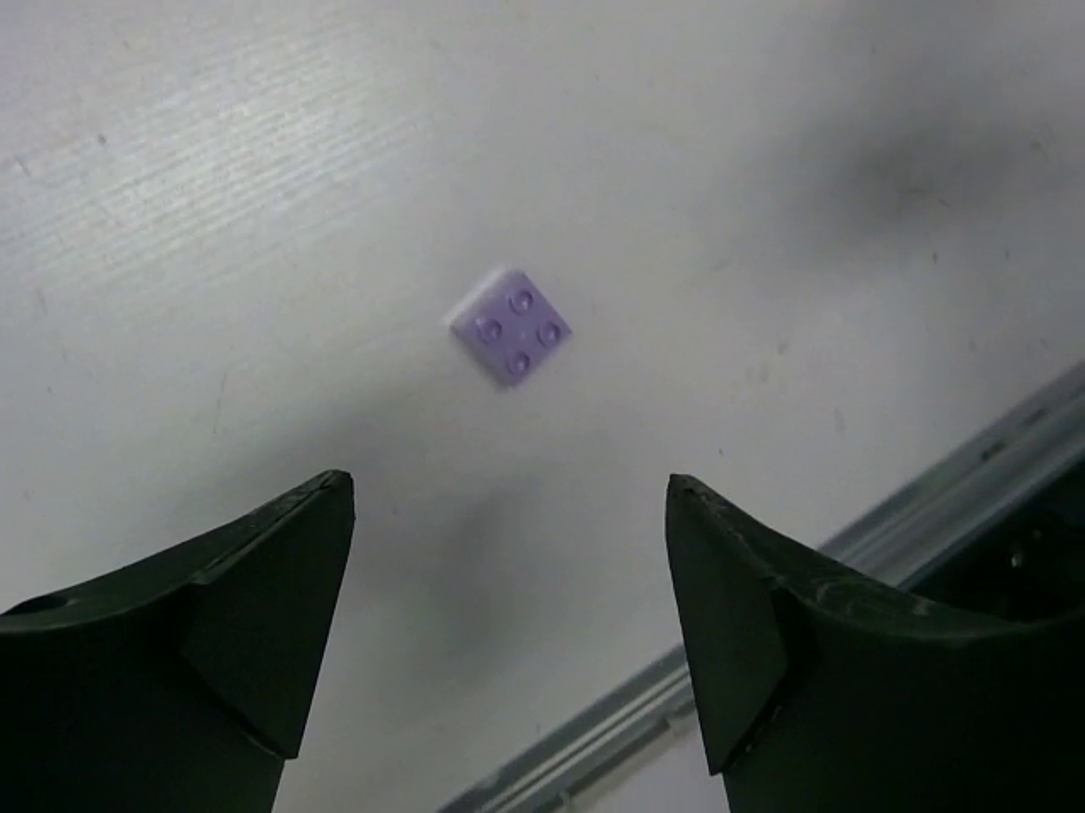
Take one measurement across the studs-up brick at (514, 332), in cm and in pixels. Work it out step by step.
True size ≈ 4.0 cm
Endpoints: (473, 288), (541, 361)
Size in pixels = sqrt((541 - 473)^2 + (361 - 288)^2) = 100 px
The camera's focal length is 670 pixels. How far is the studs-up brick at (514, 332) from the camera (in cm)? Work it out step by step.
Depth = focal length * true size / size in pixels = 670 * 4.0 / 100 = 26.8 cm
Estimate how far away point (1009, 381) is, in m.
0.364
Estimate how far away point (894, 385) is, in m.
0.336
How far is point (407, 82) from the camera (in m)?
0.237
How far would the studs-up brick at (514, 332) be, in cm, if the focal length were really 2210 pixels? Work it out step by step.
Depth = focal length * true size / size in pixels = 2210 * 4.0 / 100 = 88.4 cm
